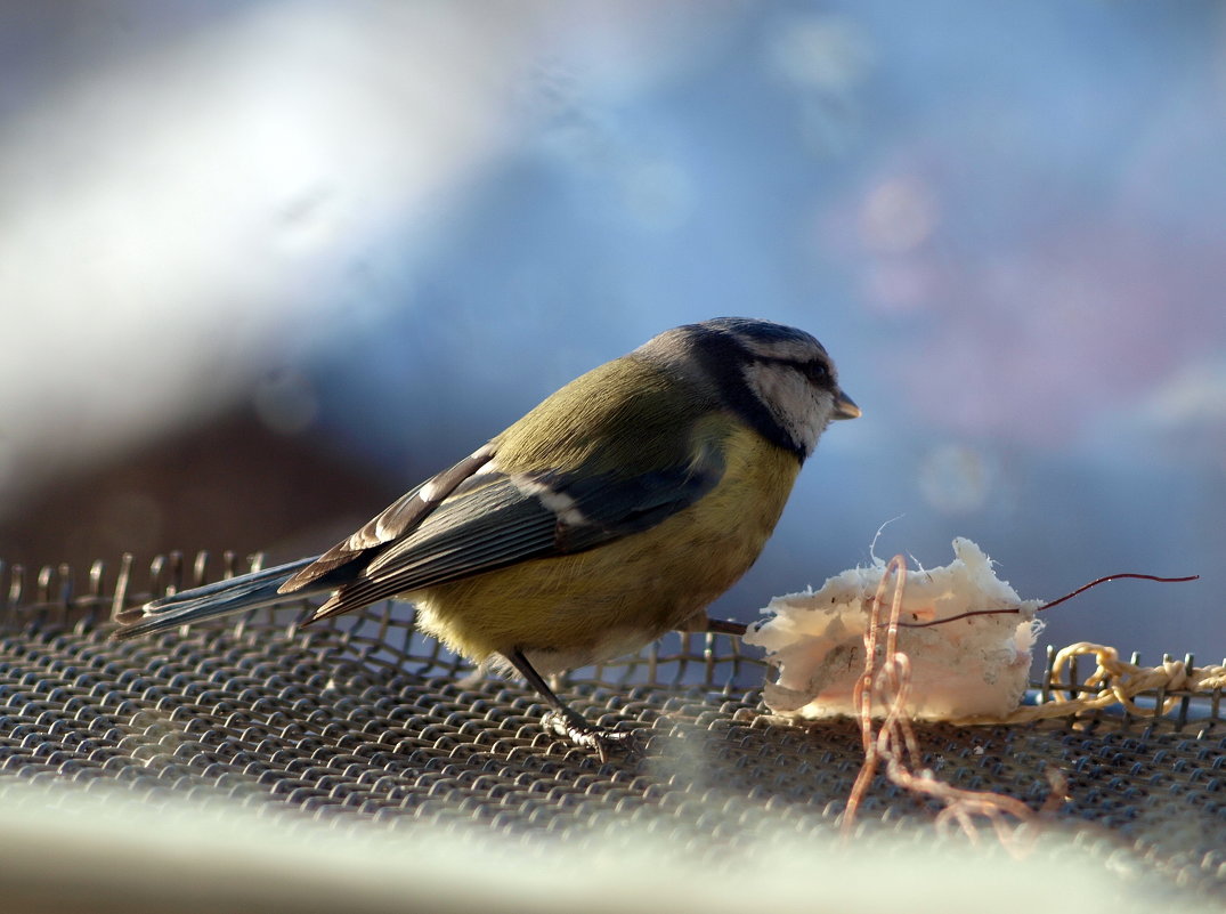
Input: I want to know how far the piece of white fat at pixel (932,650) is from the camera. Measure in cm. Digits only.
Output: 27.1
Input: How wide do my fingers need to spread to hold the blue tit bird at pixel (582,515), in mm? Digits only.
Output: 49
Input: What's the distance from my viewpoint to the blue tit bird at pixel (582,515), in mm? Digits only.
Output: 284
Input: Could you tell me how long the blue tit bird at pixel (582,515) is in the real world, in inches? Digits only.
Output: 4.4
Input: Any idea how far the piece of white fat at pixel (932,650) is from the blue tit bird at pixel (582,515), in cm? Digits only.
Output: 5.3
